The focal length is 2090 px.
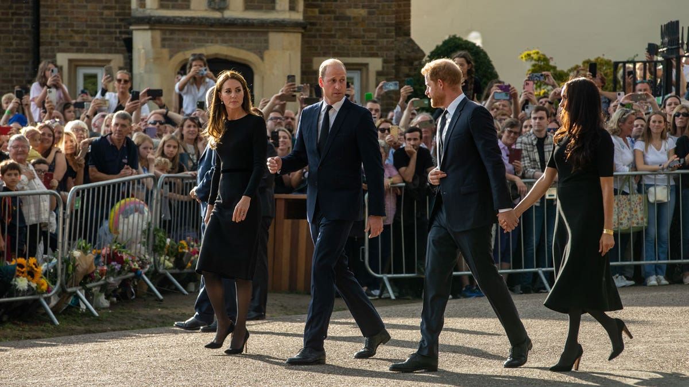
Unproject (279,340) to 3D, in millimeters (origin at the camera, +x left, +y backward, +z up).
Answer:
(491, -15914, -1123)

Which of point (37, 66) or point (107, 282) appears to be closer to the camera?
point (107, 282)

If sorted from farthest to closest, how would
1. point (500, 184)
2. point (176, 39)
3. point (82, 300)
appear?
point (176, 39) > point (82, 300) > point (500, 184)

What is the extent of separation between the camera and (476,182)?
506 inches

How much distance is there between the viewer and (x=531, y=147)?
23.3 m

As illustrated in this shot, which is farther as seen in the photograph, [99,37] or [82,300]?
[99,37]

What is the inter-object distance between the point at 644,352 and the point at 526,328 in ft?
8.59

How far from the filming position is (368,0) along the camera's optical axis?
5047 centimetres

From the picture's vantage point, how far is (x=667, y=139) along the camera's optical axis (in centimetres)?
2422

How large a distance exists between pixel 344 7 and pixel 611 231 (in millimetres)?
38211

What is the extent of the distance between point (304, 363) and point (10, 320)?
17.5 feet

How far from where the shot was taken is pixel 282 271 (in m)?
23.6

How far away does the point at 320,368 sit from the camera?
13.2 m

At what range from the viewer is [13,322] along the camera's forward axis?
1802 cm

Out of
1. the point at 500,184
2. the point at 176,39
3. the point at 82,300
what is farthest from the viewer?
the point at 176,39

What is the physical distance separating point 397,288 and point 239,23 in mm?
24738

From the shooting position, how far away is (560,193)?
1307cm

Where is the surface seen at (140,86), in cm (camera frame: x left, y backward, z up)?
(460, -4719, 242)

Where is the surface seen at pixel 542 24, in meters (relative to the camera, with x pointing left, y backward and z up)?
(-5.37, -56.59, 4.58)

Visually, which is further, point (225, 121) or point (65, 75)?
point (65, 75)

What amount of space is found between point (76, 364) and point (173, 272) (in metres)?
8.65

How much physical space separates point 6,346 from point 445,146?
4.41m

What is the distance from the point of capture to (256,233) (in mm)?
14469
